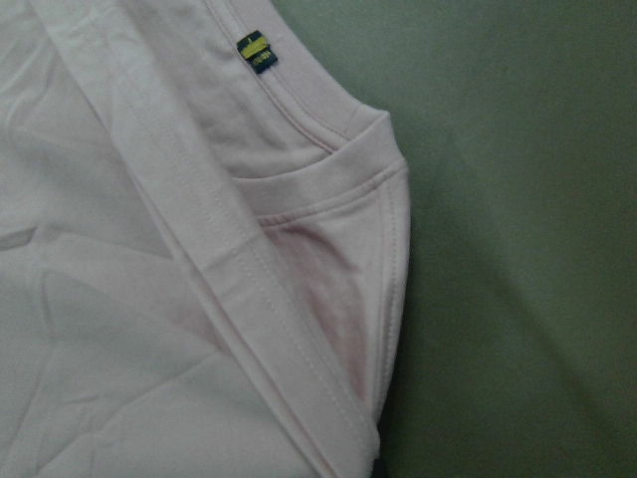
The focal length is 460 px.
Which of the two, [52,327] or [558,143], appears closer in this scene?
[558,143]

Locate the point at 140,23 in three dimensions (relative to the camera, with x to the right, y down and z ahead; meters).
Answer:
(-0.080, -0.095, 0.205)

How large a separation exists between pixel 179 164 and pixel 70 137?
0.179 ft

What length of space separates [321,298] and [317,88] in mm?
90

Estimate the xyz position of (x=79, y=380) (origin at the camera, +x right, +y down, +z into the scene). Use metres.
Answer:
(-0.108, 0.065, 0.207)

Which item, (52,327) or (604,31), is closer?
(604,31)

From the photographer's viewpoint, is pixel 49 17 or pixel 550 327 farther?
pixel 49 17

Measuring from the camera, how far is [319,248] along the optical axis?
196 millimetres

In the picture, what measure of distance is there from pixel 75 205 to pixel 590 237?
8.70 inches

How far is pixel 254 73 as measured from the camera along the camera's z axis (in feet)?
0.659

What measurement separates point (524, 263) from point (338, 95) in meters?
0.104

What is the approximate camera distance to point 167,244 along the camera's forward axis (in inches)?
7.89

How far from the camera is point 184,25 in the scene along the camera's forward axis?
0.204m

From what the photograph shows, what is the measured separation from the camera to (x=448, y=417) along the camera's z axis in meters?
0.190

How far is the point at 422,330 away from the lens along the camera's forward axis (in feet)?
0.629

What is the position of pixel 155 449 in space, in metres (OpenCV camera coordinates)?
(-0.069, 0.090, 0.194)

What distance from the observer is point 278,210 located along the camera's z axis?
196mm

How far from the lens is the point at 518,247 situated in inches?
7.42

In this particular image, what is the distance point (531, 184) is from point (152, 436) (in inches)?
7.50

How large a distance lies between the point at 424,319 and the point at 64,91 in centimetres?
18.9

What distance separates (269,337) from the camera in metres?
0.184
